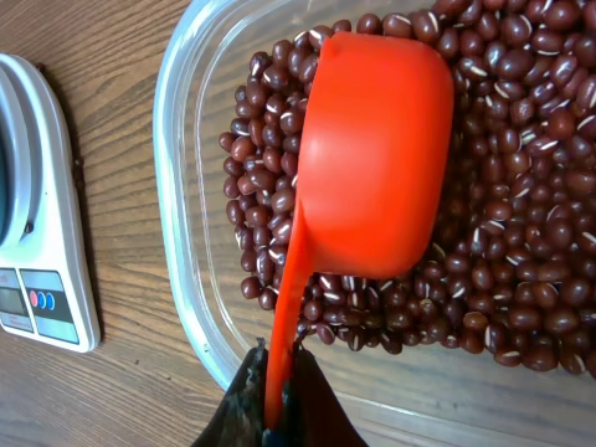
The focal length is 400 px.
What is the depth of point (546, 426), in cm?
13.2
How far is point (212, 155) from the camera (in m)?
0.205
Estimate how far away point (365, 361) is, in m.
0.168
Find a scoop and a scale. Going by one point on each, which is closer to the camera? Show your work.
Scoop: pixel (380, 106), depth ≈ 8.9 cm
Scale: pixel (35, 268), depth ≈ 29.4 cm
Depths: 8.9 < 29.4
Closer to the camera: scoop
